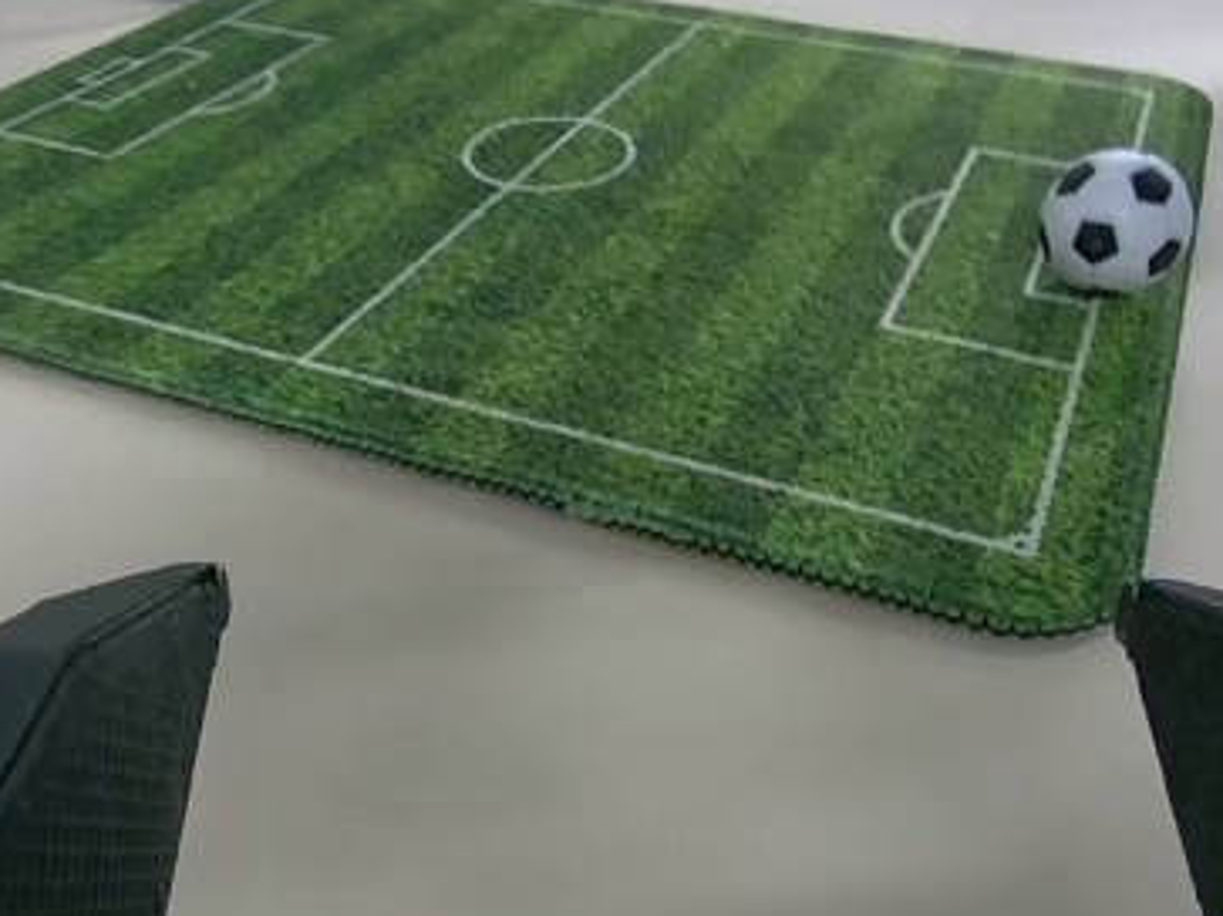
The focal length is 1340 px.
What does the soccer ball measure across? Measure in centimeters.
2.3 cm.
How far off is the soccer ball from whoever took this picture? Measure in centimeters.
20.1 cm.
